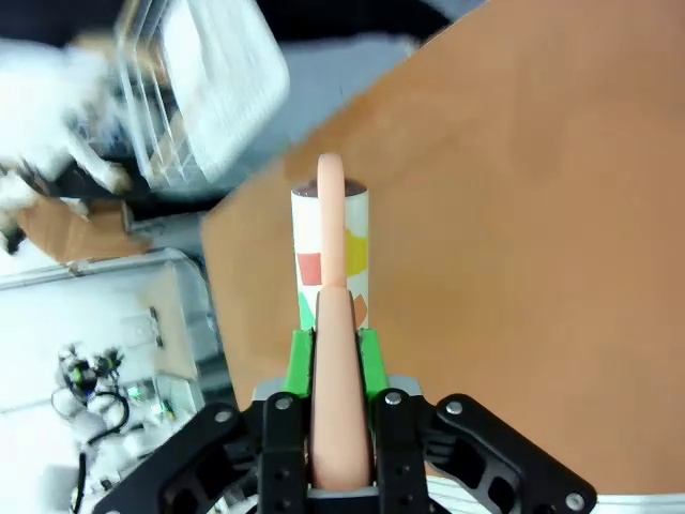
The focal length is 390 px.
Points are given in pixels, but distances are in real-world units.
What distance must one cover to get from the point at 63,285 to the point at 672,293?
3.634 meters

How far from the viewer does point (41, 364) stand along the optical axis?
2422 millimetres

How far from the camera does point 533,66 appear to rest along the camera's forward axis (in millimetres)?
349

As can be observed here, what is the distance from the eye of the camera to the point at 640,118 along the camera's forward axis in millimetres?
274

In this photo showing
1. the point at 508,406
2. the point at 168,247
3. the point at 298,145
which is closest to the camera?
the point at 508,406

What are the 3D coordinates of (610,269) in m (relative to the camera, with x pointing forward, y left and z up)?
(0.324, -0.268, -0.005)

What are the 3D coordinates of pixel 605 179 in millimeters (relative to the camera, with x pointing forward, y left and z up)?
(316, -260, 84)

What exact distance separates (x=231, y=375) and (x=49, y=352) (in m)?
2.630

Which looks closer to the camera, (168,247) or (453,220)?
(453,220)

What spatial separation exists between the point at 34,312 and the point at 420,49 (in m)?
3.430

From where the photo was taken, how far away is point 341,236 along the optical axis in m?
0.198

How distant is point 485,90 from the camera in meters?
0.399

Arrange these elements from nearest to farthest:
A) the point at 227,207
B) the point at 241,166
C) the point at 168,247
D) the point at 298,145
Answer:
the point at 298,145
the point at 227,207
the point at 241,166
the point at 168,247

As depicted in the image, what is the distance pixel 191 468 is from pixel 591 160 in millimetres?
407

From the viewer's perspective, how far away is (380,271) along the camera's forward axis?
56.4cm

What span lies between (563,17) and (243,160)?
6.234 ft

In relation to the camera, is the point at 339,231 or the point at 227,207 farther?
the point at 227,207

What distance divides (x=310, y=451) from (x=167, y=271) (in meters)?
1.980

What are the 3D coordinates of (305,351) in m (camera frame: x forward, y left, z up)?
(0.152, 0.015, -0.035)

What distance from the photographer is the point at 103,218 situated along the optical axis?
193.0 centimetres

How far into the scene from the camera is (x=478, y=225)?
1.427 ft

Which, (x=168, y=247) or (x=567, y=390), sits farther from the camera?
(x=168, y=247)

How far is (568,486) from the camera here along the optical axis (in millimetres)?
78
